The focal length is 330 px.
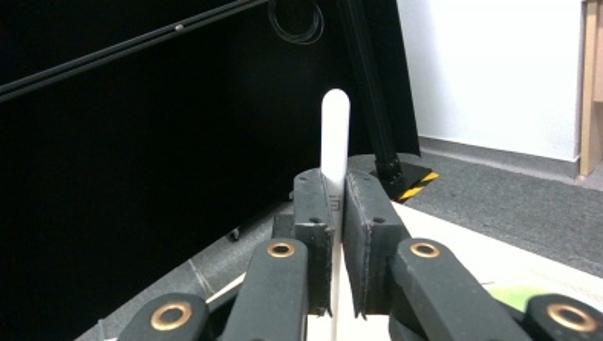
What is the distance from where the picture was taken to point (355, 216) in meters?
0.085

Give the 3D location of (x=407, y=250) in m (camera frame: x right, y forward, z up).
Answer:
(0.023, 0.070, -0.017)

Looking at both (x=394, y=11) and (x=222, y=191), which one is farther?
(x=222, y=191)

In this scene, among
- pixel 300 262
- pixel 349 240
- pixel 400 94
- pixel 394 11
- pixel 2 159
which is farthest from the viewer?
pixel 400 94

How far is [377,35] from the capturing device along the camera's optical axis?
1417 millimetres

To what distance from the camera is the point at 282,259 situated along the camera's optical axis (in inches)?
2.62

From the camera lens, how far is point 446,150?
1.788m

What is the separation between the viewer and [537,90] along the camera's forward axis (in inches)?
50.26

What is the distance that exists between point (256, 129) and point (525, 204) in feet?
3.787

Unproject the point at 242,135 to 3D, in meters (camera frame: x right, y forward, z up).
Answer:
(-0.264, 1.495, 0.157)

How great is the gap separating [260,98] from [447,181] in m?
0.954

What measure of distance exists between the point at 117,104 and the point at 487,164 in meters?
1.613

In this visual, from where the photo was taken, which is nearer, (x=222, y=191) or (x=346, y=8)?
(x=346, y=8)

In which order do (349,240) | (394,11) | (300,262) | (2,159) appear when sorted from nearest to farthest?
(300,262) < (349,240) < (2,159) < (394,11)

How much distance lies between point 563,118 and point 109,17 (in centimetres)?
166.6

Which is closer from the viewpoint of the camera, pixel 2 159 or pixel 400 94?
pixel 2 159

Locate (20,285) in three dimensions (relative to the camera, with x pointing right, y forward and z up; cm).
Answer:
(-100.3, 117.4, -41.1)

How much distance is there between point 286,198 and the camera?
1778 mm

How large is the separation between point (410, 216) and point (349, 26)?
107.5cm

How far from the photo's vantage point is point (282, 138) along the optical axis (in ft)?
5.301

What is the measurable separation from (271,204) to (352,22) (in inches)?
38.18

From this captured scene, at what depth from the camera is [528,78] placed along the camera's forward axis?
1.283 m

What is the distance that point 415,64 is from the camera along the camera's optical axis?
169.6 centimetres
